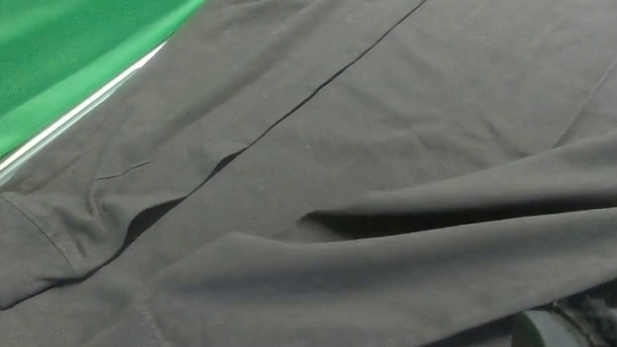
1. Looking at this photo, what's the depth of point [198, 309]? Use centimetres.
47.6 centimetres
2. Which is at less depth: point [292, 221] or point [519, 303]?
point [519, 303]
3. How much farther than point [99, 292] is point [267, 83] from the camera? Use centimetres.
10.1 centimetres
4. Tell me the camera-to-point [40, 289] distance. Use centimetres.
50.5 centimetres
